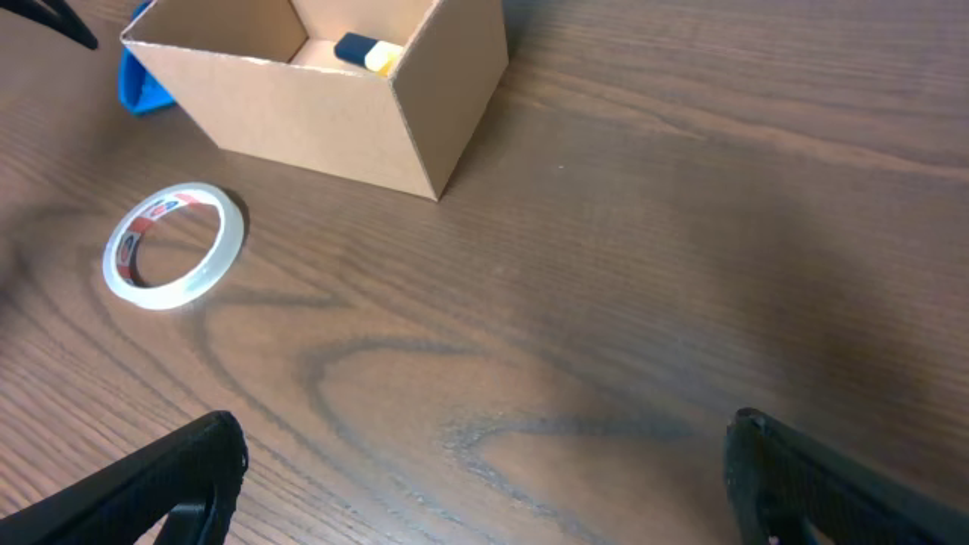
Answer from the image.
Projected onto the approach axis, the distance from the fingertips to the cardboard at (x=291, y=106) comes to 22.5 cm.
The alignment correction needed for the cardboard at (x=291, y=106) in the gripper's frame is 11.1 cm left and 4.0 cm up.
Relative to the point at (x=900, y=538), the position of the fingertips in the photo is higher.
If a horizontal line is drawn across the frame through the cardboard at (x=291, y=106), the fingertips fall below it.
